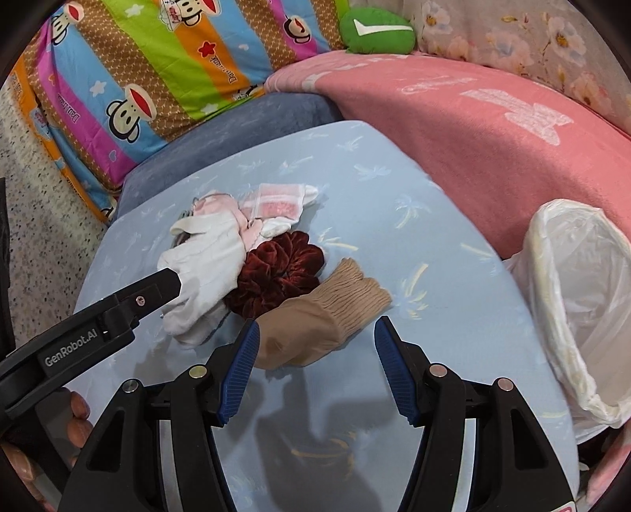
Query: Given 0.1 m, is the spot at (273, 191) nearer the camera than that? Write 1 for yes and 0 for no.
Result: 0
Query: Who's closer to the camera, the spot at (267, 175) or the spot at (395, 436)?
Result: the spot at (395, 436)
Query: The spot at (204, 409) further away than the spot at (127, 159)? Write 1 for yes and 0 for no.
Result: 0
